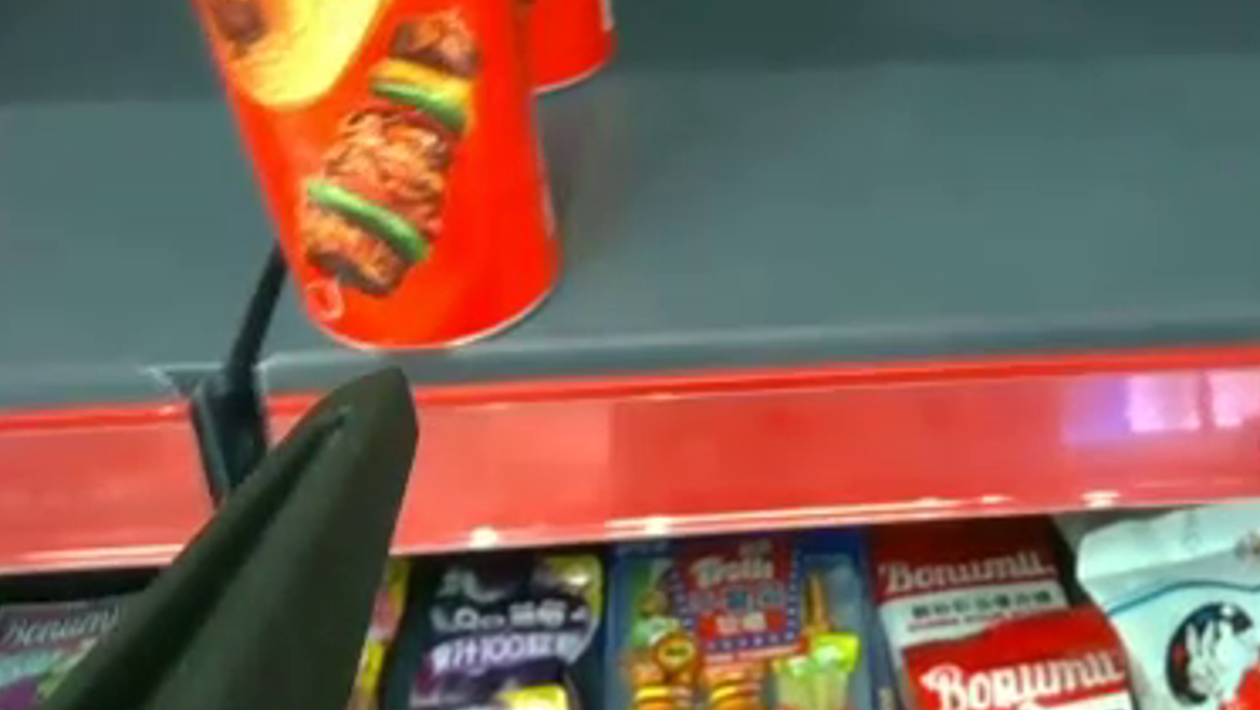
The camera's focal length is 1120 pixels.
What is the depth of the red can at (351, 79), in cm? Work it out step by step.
Actual size: about 6.0 cm
Edges: (231, 100), (524, 51)
Size in the image = sqrt((524 - 231)^2 + (100 - 51)^2) = 297 px
Distance from the camera = focal length * actual size / size in the image = 1120 * 6.0 / 297 = 22.6 cm
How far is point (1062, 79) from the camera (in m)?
0.358
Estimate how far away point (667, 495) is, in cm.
26.8
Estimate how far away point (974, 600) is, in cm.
68.1
